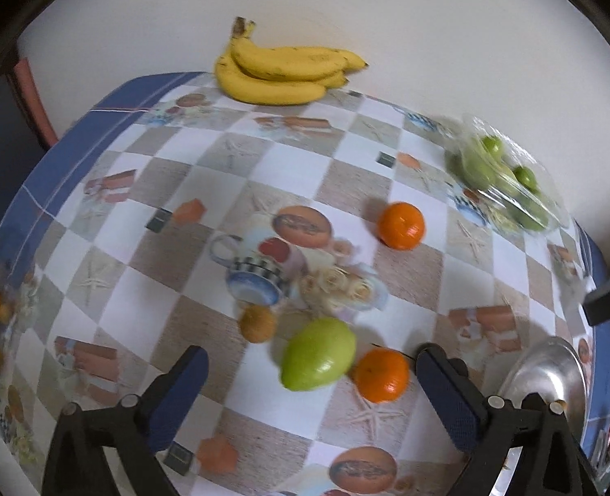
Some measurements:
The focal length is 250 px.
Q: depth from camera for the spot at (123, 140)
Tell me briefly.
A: The distance between the lens and the spot at (123, 140) is 271 mm.
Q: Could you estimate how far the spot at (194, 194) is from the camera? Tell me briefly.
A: The distance between the lens and the spot at (194, 194) is 225 mm.
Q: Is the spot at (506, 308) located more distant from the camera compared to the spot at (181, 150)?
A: No.
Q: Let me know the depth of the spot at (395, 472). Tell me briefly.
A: The spot at (395, 472) appears at a camera distance of 120 mm.
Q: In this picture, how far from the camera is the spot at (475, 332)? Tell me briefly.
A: The distance between the lens and the spot at (475, 332) is 178 mm.
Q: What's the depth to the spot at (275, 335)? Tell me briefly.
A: The spot at (275, 335) sits 170 mm from the camera.
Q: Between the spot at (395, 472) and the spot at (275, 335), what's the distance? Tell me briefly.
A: The 3D distance between the spot at (395, 472) and the spot at (275, 335) comes to 144 mm.
